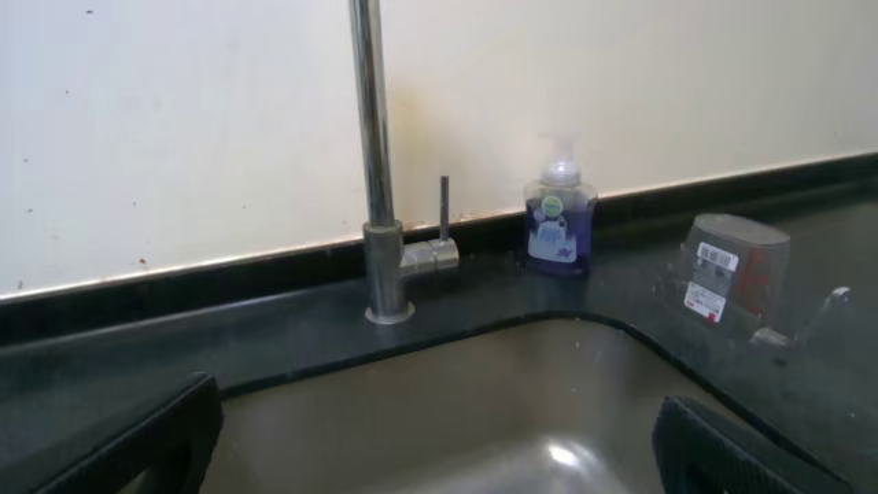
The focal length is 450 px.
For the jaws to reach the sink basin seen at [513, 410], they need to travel 7.2 centimeters to the right, 27.9 centimeters down and 25.3 centimeters forward.
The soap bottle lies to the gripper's right.
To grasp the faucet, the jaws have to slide left.
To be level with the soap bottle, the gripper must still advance 38.4 centimeters.
